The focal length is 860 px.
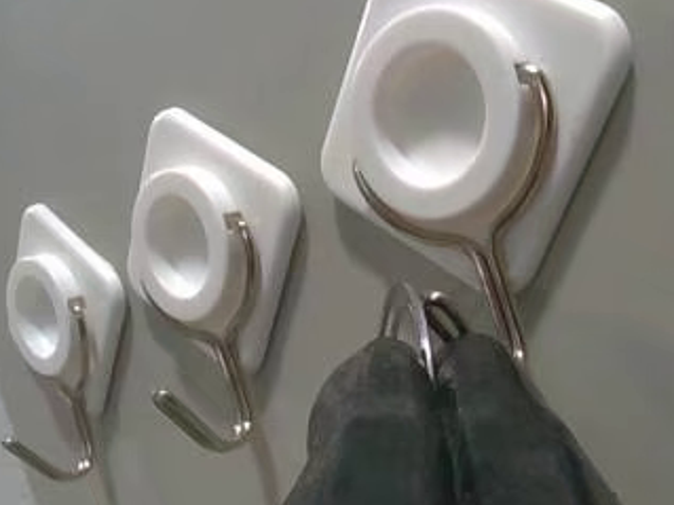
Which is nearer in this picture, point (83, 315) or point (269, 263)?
point (269, 263)

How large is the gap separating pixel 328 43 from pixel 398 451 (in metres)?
0.09

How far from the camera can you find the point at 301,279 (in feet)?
0.52

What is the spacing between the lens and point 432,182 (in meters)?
0.12

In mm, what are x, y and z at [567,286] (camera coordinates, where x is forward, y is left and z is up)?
(122, -33, -5)

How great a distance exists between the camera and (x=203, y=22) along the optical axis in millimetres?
169

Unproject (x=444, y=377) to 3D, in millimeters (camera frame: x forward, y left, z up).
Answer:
(91, -12, -14)

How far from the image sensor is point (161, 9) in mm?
177

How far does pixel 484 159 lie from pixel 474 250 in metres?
0.01

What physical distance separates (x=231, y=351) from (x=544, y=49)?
84 millimetres

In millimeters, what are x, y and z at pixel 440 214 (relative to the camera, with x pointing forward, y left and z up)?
(120, -14, 5)

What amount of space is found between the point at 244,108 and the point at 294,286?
0.04m

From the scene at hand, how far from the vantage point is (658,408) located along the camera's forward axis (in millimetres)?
115

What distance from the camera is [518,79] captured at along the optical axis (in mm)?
111

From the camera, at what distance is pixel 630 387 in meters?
0.12

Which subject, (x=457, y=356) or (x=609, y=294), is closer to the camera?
(x=457, y=356)

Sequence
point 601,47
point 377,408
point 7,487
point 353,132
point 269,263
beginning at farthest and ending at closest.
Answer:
1. point 7,487
2. point 269,263
3. point 353,132
4. point 601,47
5. point 377,408

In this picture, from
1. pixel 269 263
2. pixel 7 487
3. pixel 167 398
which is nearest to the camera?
pixel 269 263

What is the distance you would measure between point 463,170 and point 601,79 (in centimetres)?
2.1

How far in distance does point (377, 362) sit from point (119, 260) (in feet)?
0.39

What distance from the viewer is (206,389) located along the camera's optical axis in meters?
0.18

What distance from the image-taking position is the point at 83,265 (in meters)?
0.19

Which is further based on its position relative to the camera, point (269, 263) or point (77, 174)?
point (77, 174)
